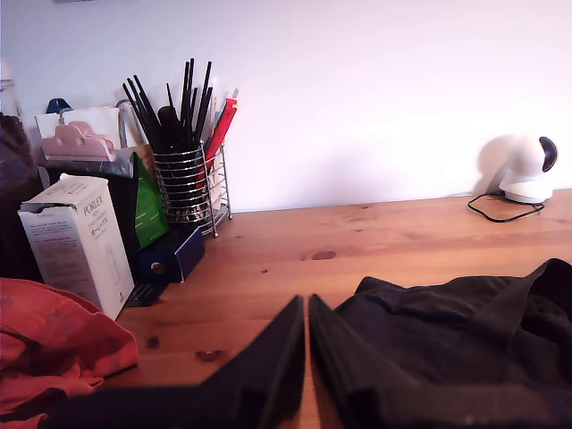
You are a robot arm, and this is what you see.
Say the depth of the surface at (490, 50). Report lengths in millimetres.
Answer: 681 mm
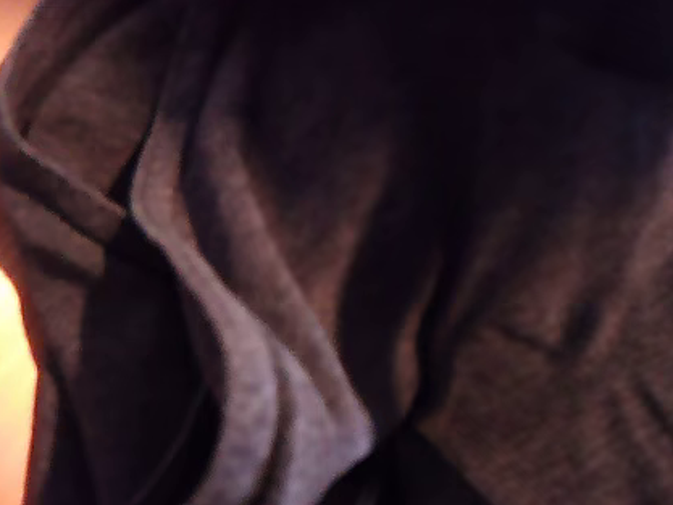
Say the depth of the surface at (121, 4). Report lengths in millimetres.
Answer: 124 mm
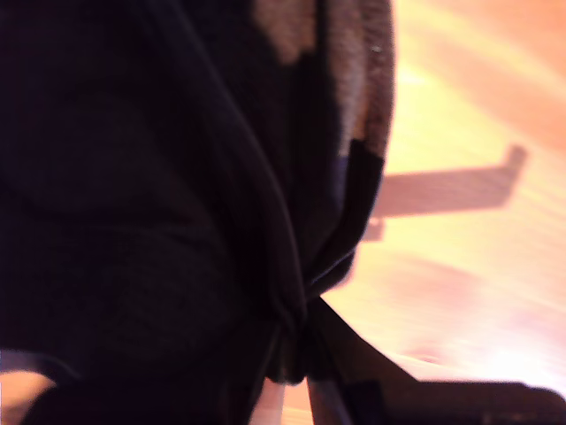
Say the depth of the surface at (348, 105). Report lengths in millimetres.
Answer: 105 mm
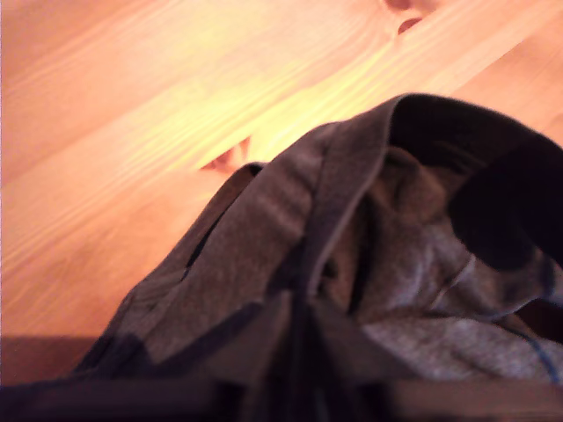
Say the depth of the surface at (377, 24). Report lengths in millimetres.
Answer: 241 mm
